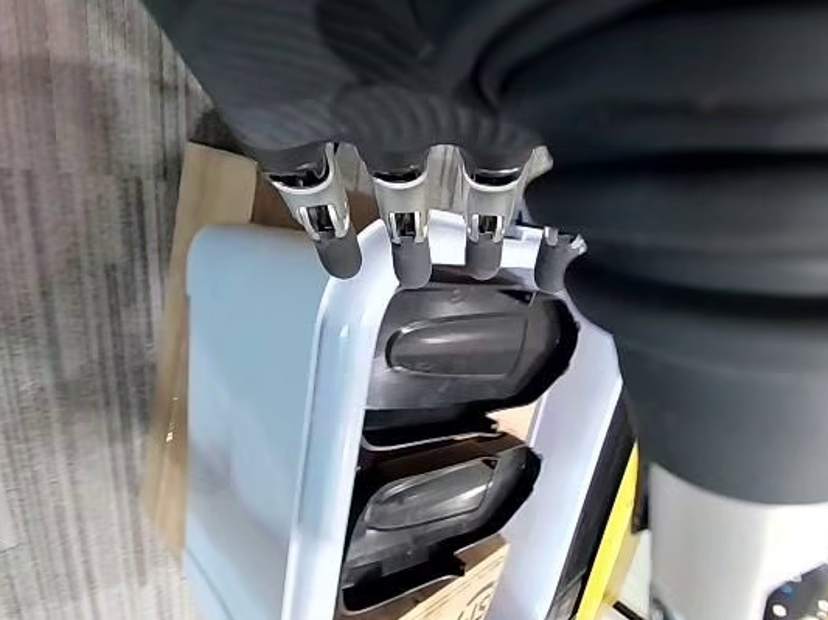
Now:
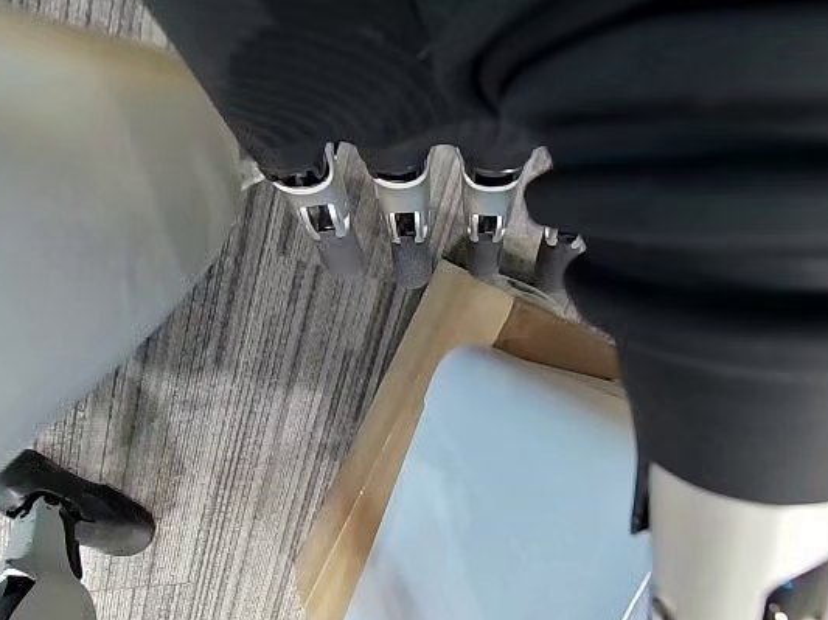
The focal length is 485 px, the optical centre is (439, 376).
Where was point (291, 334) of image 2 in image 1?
[26, 257]
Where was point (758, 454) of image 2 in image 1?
on the gripper
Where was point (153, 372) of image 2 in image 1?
out of view
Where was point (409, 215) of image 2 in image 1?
on the gripper
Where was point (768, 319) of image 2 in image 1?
on the gripper
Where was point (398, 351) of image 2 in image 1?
[172, 254]
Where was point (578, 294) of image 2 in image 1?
on the gripper
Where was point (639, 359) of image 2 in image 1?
on the gripper
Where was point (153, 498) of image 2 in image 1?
out of view
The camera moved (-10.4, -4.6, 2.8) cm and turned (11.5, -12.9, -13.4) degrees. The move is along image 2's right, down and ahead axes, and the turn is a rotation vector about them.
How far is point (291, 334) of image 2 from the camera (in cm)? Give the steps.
In image 1: (26, 257)
Lens distortion: small
Corrected for the turn = (26, 257) rotated by (-11.5, 12.9, 13.4) degrees = (218, 301)
Disparity in x = 218 - 291 = -73 px
Pixels from centre = 218 - 439 = -221 px
Depth = (focal length * move right - pixels from centre * move ahead) / disparity = (485 * (-10.4) - (-221) * 2.8) / (-73) = (-5044 - (-618.8)) / (-73) = -4425.2 / (-73) = 60.6 cm
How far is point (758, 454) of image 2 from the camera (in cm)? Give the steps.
In image 1: it moves with the camera, so can't triangulate
Estimated depth ≈ 5.9 cm
